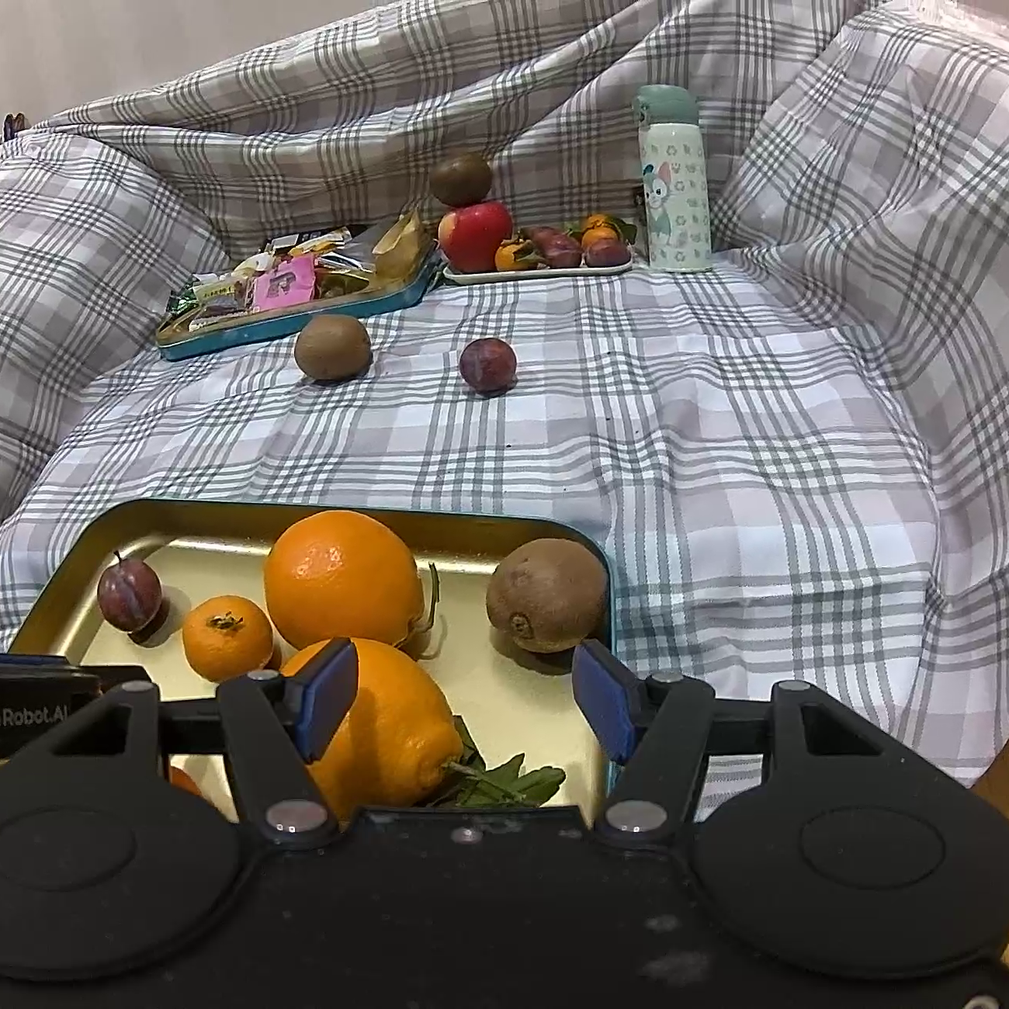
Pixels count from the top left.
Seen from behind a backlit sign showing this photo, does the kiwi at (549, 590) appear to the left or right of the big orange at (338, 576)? left
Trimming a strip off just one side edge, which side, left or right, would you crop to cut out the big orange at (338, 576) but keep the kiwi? left
